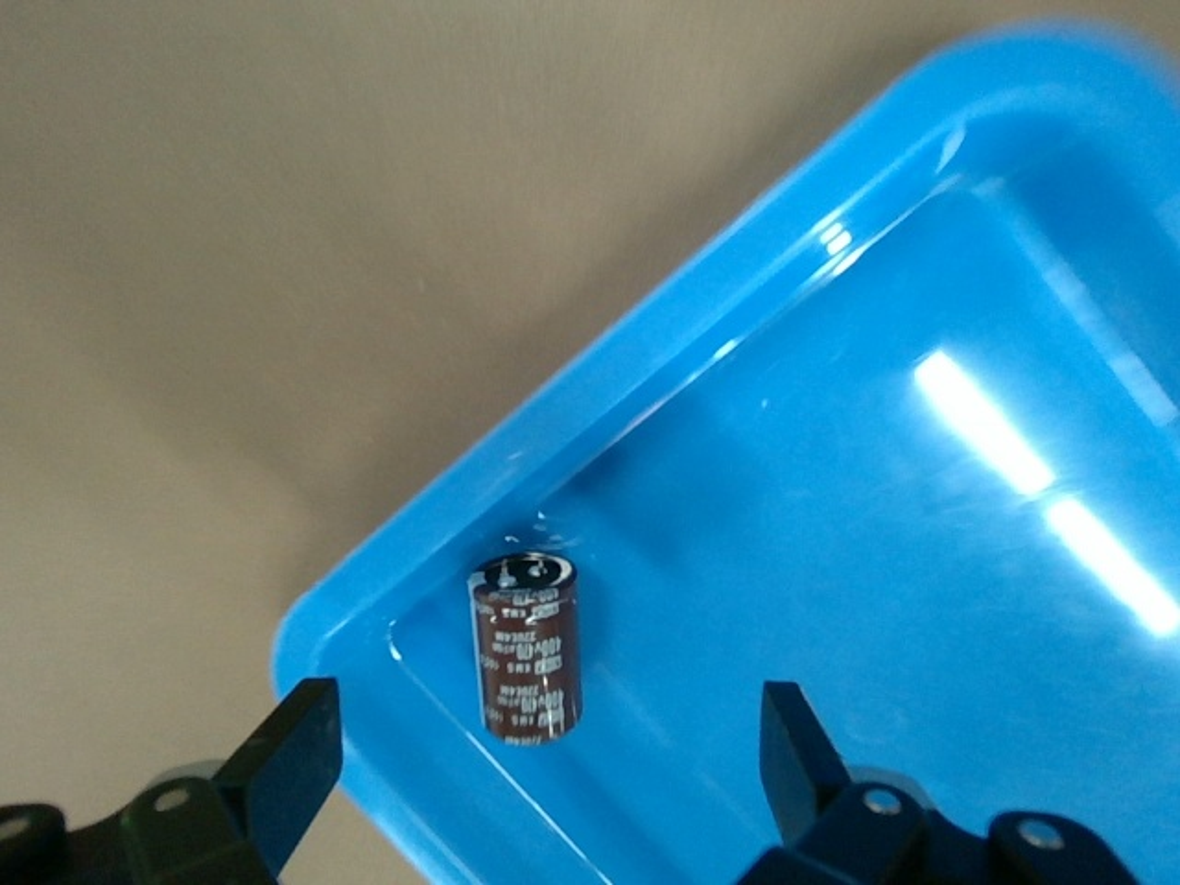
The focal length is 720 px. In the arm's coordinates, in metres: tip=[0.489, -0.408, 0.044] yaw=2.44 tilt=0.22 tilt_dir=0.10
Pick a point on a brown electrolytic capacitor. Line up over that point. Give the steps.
Brown electrolytic capacitor: pixel (526, 646)
Going straight down, the gripper lands at: (567, 672)
Gap right in the picture ≈ -0.010 m
Gap up in the picture ≈ 0.010 m
Picture right, in the arm's axes = (cos(yaw), sin(yaw)) = (cos(2.44), sin(2.44)) = (-0.764, 0.645)
Picture up, in the arm's axes = (-sin(yaw), cos(yaw)) = (-0.645, -0.764)
Move = gap right × picture right + gap up × picture up = -0.010 × (-0.764, 0.645) + 0.010 × (-0.645, -0.764) = (0.001, -0.014) m
Goal = tip + move = (0.489, -0.408) + (0.001, -0.014) = (0.490, -0.422) m
Length of the move = √(0.001² + (-0.014)²) = 0.014 m
Already lined up (within 0.02 m)? 0.014 < 0.02, so yes
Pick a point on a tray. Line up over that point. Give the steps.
Tray: pixel (885, 554)
Going straight down, the gripper lands at: (567, 672)
Gap right in the picture ≈ 0.082 m
Gap up in the picture ≈ 0.026 m
Picture right, in the arm's axes = (cos(yaw), sin(yaw)) = (cos(2.44), sin(2.44)) = (-0.764, 0.645)
Picture up, in the arm's axes = (-sin(yaw), cos(yaw)) = (-0.645, -0.764)
Move = gap right × picture right + gap up × picture up = 0.082 × (-0.764, 0.645) + 0.026 × (-0.645, -0.764) = (-0.079, 0.033) m
Goal = tip + move = (0.489, -0.408) + (-0.079, 0.033) = (0.410, -0.375) m
Length of the move = √((-0.079)² + 0.033²) = 0.086 m
Already lined up (within 0.02 m)? 0.086 ≥ 0.02, so no
